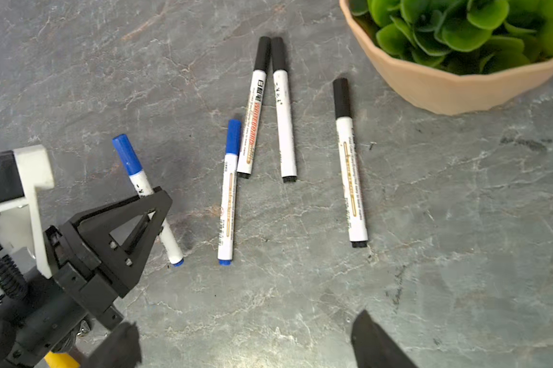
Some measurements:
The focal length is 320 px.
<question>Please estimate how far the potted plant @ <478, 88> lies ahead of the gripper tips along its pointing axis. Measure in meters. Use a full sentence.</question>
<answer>Projected onto the approach axis, the distance from the fingertips to the potted plant @ <478, 88> comes to 0.087 meters.</answer>
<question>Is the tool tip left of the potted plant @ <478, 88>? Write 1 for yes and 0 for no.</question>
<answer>1</answer>
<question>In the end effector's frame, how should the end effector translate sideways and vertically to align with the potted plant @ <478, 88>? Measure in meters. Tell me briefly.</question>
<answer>Go 0.112 meters to the right and 0.046 meters up.</answer>
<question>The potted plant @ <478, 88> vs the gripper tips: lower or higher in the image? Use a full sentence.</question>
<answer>The potted plant @ <478, 88> is higher in the image.</answer>
